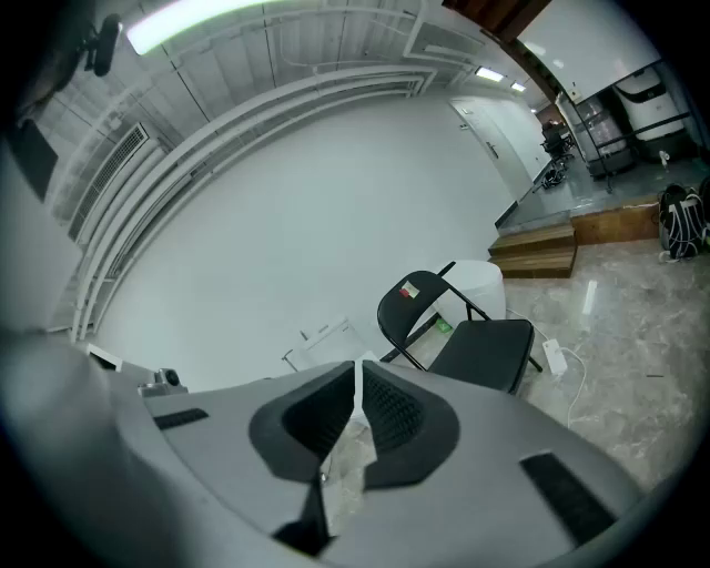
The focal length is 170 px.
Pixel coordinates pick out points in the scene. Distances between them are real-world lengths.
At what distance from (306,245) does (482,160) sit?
2851 mm

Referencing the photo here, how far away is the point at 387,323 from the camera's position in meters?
0.701

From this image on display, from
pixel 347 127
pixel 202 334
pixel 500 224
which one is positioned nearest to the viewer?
pixel 202 334

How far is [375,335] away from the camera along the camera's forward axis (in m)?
1.542

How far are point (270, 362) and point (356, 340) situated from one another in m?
0.891

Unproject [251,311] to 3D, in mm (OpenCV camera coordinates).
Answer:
(-927, 283, 1345)

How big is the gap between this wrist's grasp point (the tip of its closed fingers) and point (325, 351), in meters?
1.115

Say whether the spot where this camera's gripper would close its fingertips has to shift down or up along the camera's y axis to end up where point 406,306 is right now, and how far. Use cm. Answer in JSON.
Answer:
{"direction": "down", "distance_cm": 7.4}

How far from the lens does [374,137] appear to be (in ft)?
5.152

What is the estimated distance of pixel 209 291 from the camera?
126.8cm

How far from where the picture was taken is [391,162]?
159.8 cm

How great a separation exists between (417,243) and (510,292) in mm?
1021

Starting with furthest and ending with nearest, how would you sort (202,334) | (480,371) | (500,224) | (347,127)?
(500,224) > (347,127) > (202,334) > (480,371)

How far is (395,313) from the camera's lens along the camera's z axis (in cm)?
73.3

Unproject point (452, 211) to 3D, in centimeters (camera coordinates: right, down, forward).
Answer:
(113.2, -79.7, 171.8)

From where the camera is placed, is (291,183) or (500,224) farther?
(500,224)

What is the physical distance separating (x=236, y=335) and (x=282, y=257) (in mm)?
840

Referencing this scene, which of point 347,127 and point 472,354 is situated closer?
point 472,354

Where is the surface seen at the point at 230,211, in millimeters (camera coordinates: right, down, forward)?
(-1188, -650, 1315)

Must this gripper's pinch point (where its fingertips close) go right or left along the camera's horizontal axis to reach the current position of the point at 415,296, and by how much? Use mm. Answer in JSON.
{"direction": "right", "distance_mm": 298}

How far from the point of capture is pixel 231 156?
3.924 feet

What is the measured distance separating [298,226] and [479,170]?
2.608 m

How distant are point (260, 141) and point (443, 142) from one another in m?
2.246

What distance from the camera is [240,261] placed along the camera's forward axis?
1332 millimetres

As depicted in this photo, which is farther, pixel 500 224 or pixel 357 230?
pixel 500 224

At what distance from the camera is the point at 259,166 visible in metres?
1.358

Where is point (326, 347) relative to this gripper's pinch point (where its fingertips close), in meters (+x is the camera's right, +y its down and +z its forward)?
(-0.190, 0.424, 1.004)
